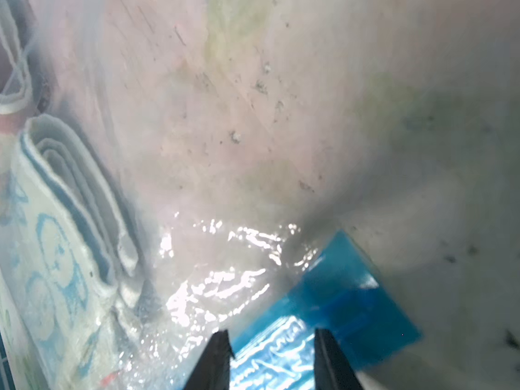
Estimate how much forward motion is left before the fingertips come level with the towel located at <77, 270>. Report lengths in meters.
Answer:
0.067
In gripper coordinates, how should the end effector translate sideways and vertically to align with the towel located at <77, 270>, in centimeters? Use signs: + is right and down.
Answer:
[-10.5, 3.7]
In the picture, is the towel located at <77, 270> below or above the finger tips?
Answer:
above
